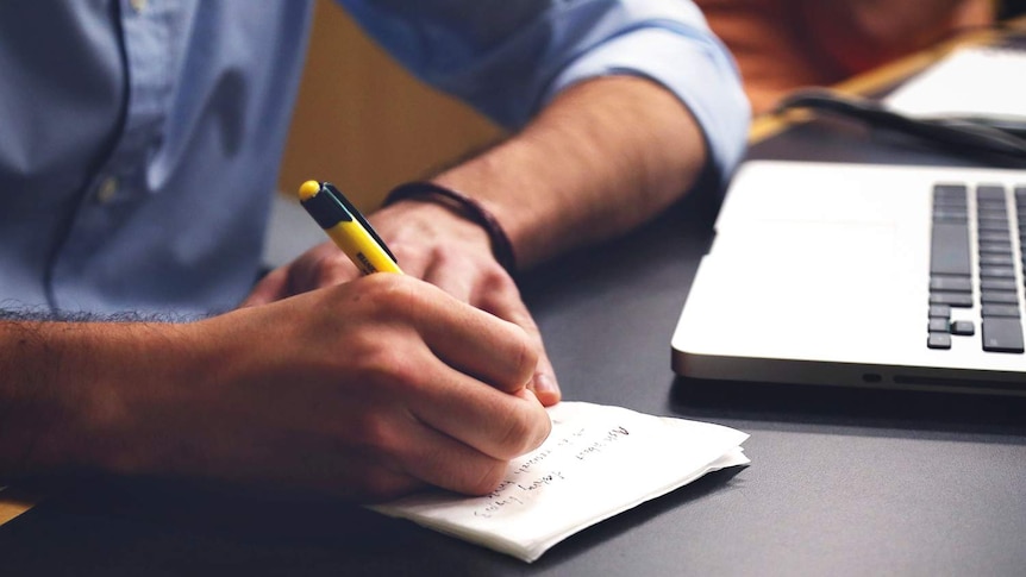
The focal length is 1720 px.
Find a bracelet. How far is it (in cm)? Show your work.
Position in the image: (463, 209)
Edges: (407, 182), (515, 257)
Size in the image = √((515 − 407)² + (257 − 182)²) = 131 px
Actual size ≈ 6.3 cm
Distance = focal length × actual size / size in the image = 1720 × 6.3 / 131 = 82.7 cm
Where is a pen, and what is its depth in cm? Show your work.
Position in the image: (346, 227)
Edges: (304, 182), (400, 274)
Size in the image = √((400 − 304)² + (274 − 182)²) = 133 px
Actual size ≈ 5.0 cm
Distance = focal length × actual size / size in the image = 1720 × 5.0 / 133 = 64.7 cm
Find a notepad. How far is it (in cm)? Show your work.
Position in the image: (577, 480)
Edges: (374, 508), (742, 433)
Size in the image = √((742 − 374)² + (508 − 433)²) = 376 px
Actual size ≈ 13.8 cm
Distance = focal length × actual size / size in the image = 1720 × 13.8 / 376 = 63.1 cm
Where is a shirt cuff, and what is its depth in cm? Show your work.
Position in the image: (681, 77)
Edges: (598, 46), (750, 120)
Size in the image = √((750 − 598)² + (120 − 46)²) = 169 px
Actual size ≈ 9.7 cm
Distance = focal length × actual size / size in the image = 1720 × 9.7 / 169 = 98.7 cm
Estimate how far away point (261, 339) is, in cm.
61.9
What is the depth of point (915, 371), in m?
0.68
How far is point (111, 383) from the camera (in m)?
0.63
